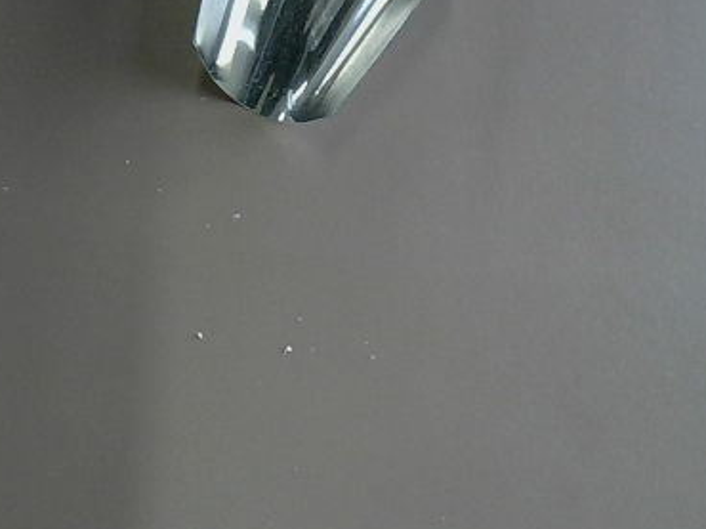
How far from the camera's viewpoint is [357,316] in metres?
0.40

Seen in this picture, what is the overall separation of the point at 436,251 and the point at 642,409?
0.389ft

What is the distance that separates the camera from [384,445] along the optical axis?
0.40 m

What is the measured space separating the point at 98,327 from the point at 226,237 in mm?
68

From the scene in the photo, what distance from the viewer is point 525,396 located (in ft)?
1.32

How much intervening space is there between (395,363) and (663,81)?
177 mm

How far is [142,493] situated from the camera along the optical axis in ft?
1.30

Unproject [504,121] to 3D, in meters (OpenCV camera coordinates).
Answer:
(0.069, -0.065, 0.397)

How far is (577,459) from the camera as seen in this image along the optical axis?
16.03 inches

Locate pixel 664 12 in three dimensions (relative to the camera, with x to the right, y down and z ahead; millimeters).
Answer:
(143, -115, 399)

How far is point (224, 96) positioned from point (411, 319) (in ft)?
0.43

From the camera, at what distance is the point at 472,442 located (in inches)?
15.89

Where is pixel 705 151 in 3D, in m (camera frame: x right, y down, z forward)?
(0.161, -0.052, 0.403)

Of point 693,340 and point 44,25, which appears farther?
point 693,340

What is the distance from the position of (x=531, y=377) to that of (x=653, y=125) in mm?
127

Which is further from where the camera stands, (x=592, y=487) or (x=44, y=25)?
(x=592, y=487)

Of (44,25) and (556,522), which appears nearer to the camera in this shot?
(44,25)

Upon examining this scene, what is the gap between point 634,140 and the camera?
1.316ft

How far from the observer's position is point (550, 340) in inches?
15.88

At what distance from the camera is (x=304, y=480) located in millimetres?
399
